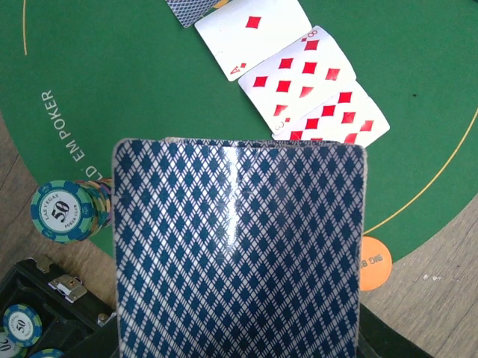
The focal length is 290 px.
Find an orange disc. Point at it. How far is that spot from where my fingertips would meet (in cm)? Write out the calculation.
Where the fingertips would meet: at (243, 287), depth ≈ 9.5 cm
Orange disc: at (376, 262), depth ≈ 25.4 cm
Ahead = object depth - fingertip depth = 25.4 - 9.5 = 15.9 cm
Right of the fingertips ≈ 11.7 cm
Down from the fingertips ≈ 3.7 cm
Distance = sqrt(ahead^2 + right^2 + down^2) = sqrt(15.9^2 + 11.7^2 + 3.7^2) = 20.1 cm
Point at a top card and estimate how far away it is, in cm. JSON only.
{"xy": [244, 31], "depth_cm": 25.0}
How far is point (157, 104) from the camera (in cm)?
26.3
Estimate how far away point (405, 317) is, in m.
0.26
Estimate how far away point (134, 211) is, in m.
0.06
